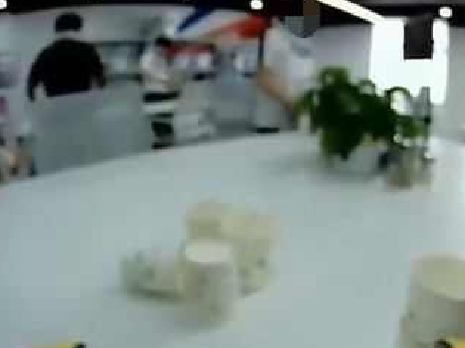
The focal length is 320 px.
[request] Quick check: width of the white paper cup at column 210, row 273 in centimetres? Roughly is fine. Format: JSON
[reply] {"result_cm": 6}
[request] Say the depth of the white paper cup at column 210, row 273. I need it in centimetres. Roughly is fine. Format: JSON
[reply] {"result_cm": 32}
